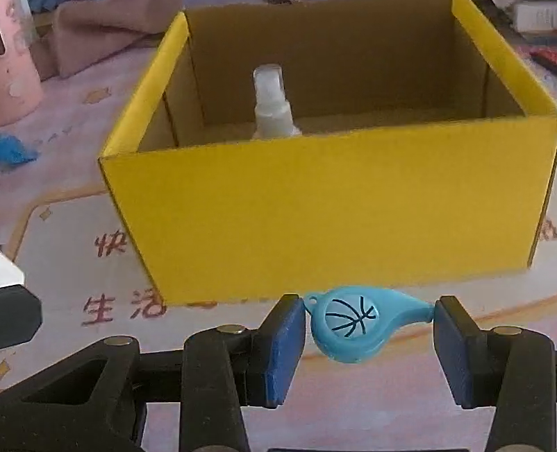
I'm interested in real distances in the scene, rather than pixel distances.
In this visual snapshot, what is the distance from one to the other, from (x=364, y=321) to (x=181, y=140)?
29.2 cm

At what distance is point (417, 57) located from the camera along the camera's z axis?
422mm

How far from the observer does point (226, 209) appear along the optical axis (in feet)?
0.882

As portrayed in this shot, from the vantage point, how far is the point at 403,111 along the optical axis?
0.459 meters

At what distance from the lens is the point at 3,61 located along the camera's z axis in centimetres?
52.0

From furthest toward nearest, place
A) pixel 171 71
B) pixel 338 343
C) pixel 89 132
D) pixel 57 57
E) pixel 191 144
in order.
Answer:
pixel 57 57, pixel 89 132, pixel 191 144, pixel 171 71, pixel 338 343

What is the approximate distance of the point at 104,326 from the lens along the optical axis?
1.074 ft

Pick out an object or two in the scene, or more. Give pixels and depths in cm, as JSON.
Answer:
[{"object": "spray bottle", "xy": [273, 105], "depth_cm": 29.8}, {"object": "yellow box", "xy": [335, 202], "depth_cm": 26.0}, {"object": "blue whistle", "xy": [360, 320], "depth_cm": 13.8}]

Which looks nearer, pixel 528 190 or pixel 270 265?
pixel 528 190

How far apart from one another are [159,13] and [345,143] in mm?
497

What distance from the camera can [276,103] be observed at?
297 mm

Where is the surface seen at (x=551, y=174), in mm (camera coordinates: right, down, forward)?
(145, -26, 250)

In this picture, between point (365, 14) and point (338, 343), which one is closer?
point (338, 343)

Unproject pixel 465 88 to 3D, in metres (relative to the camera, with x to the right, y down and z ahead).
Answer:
(0.150, -0.112, 0.391)

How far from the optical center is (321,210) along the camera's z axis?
26.5 centimetres

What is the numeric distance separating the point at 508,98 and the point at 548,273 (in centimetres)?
11.8

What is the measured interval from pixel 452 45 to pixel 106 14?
1.538ft

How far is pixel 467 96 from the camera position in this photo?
389 mm
